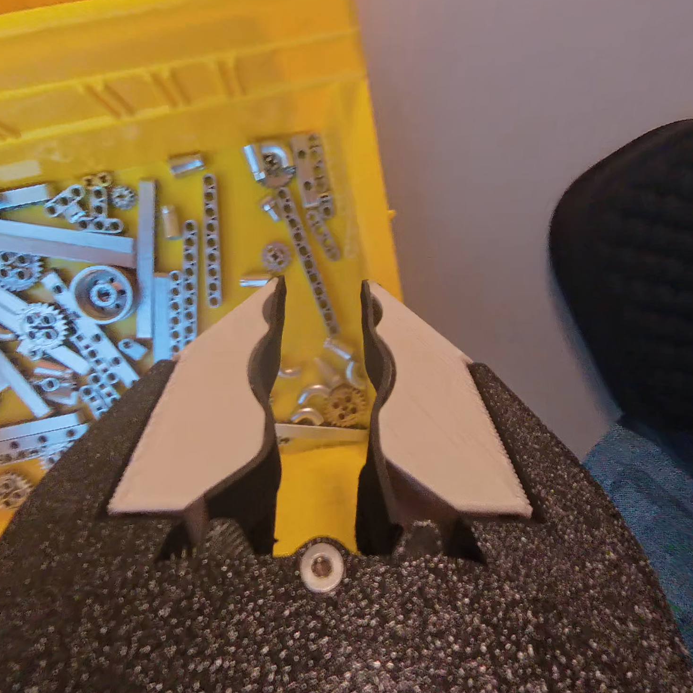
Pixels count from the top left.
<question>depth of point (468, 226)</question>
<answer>Approx. 22.9 centimetres</answer>
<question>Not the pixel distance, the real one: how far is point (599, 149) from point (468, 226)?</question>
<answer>Approx. 8.9 centimetres</answer>
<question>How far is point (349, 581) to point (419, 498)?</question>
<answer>Approx. 2.1 centimetres</answer>
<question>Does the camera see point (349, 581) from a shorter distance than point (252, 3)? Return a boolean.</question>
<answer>True</answer>
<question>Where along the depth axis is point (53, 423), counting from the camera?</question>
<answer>Approx. 21.2 centimetres</answer>
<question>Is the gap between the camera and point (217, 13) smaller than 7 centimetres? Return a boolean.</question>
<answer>False</answer>
